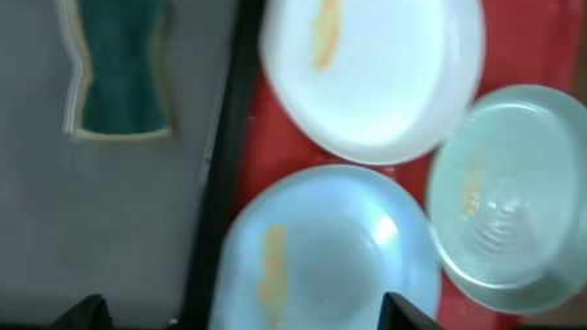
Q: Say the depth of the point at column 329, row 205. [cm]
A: I'd estimate 31.3 centimeters.
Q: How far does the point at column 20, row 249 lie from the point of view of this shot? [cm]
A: The point at column 20, row 249 sits about 23.1 centimeters away.
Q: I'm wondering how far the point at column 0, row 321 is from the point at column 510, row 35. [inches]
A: It's about 17.3 inches.
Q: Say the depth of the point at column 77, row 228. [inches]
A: I'd estimate 9.6 inches.
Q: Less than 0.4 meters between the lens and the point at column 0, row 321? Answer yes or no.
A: Yes.
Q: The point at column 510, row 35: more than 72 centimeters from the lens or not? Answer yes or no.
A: No.
